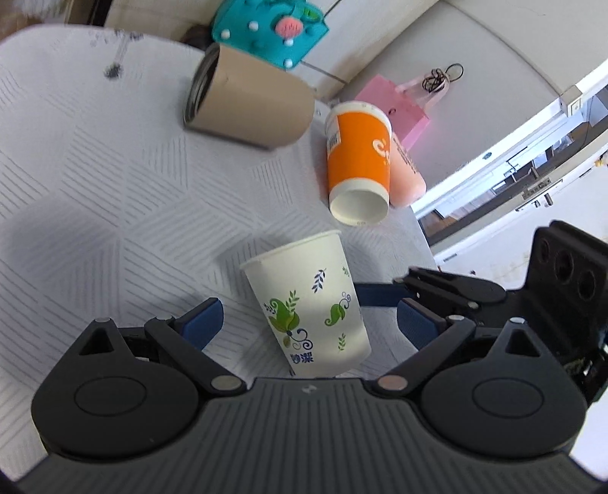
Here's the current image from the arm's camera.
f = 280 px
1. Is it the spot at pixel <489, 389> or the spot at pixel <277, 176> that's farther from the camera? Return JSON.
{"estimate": "spot at pixel <277, 176>"}
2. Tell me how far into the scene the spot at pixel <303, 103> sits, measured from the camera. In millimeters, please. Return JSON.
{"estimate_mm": 226}
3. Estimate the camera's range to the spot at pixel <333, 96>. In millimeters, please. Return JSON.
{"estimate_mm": 1184}
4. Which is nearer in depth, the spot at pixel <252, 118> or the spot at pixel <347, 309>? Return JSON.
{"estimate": "spot at pixel <347, 309>"}
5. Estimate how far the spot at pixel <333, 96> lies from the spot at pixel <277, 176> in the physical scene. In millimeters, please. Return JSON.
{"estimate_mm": 1102}
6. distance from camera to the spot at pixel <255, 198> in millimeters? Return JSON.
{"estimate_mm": 227}
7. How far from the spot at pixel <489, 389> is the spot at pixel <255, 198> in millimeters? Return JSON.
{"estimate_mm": 208}
